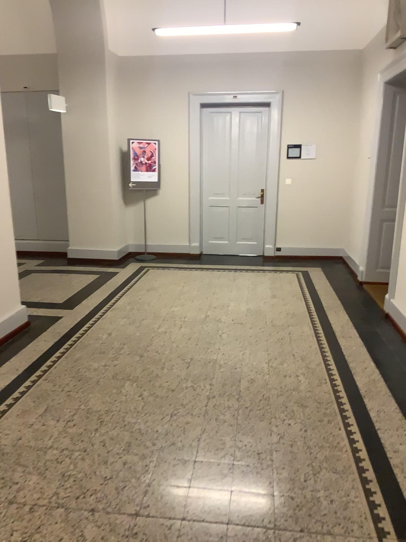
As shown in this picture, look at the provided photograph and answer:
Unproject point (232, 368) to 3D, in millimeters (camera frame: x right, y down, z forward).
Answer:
(228, 773, 3354)

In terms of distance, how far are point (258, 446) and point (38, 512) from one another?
1131 mm

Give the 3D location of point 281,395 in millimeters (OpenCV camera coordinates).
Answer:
(524, 866, 2967)

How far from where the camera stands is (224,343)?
3.81 m

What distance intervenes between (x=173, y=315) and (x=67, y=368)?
134 cm

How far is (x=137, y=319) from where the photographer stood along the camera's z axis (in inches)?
170

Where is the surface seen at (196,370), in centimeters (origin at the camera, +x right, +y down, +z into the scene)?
(-4, 78, 332)

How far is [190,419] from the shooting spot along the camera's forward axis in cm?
270

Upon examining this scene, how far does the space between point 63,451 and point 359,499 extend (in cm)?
151

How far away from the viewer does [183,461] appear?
2320 mm

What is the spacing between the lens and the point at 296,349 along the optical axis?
3.69m

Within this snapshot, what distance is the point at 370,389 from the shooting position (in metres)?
3.03

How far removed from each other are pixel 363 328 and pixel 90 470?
2805mm

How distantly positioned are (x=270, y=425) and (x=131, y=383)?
40.7 inches

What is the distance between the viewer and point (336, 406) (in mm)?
2834

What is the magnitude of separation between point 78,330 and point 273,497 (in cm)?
250

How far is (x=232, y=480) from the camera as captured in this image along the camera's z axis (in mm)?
2186

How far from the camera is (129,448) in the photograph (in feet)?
7.95
